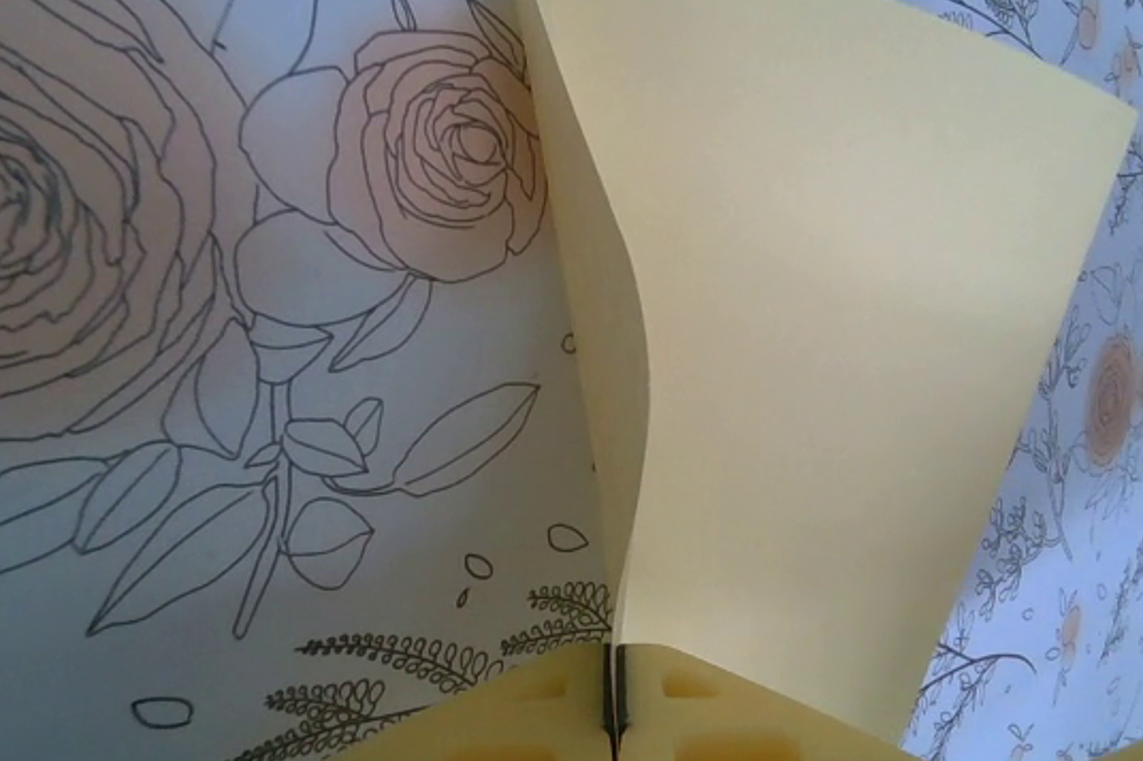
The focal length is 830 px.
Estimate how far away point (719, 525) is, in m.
0.12
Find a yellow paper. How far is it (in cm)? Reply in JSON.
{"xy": [830, 199], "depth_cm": 12.4}
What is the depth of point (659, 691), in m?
0.08
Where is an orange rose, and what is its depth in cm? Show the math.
Pixel: (436, 169)
Endpoints: (437, 33), (437, 278)
Apparent size = 278 − 33 = 245 px
Physical size ≈ 2.5 cm
Depth = focal length × physical size ÷ apparent size = 830 × 2.5 ÷ 245 = 8.5 cm
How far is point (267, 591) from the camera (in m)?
0.08
